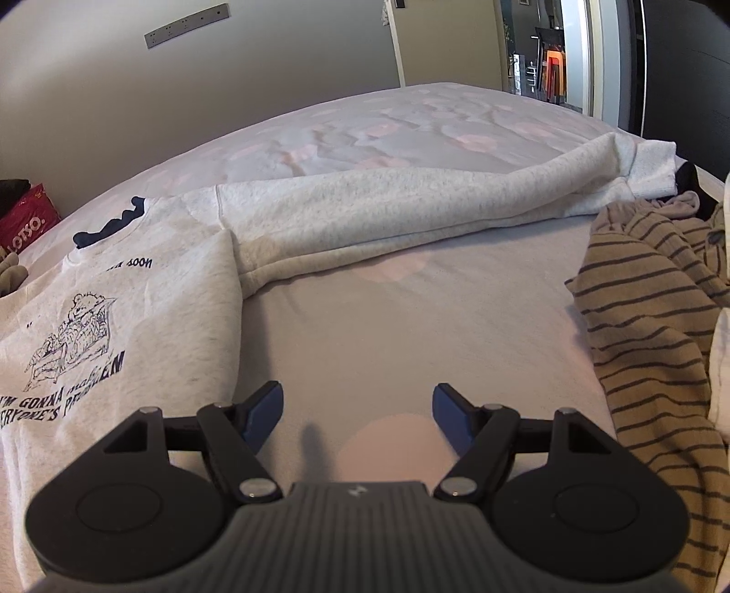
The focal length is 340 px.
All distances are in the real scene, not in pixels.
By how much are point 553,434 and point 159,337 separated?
22.1cm

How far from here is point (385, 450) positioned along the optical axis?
164mm

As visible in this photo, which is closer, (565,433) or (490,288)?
(565,433)

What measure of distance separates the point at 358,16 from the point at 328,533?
1936 millimetres

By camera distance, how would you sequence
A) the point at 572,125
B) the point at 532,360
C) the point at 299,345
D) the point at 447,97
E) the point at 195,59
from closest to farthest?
the point at 532,360 → the point at 299,345 → the point at 572,125 → the point at 447,97 → the point at 195,59

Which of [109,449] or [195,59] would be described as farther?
[195,59]

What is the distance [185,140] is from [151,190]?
3.497 feet

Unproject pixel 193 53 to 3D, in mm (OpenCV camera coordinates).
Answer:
(-800, -1220, 1154)

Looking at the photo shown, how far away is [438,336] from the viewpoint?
0.693ft

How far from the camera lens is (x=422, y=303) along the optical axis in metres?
0.23

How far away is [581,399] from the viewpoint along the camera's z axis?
0.16 m

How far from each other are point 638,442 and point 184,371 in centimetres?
24.8

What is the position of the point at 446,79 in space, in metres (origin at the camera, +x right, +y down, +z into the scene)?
(0.479, -1.254, 1.530)

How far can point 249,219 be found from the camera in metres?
0.33

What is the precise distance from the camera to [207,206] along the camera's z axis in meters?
0.37

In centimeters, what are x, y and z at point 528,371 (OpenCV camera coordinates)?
(9.8, 3.7, 17.9)

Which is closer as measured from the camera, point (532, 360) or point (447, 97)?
point (532, 360)

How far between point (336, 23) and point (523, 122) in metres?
1.38

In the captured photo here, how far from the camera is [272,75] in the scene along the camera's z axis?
135.7 centimetres

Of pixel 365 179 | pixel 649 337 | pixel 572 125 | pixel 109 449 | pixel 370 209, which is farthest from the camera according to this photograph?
pixel 572 125

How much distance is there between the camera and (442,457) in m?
0.15

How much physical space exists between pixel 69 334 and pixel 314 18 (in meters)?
1.74

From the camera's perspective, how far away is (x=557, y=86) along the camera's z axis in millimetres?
2328
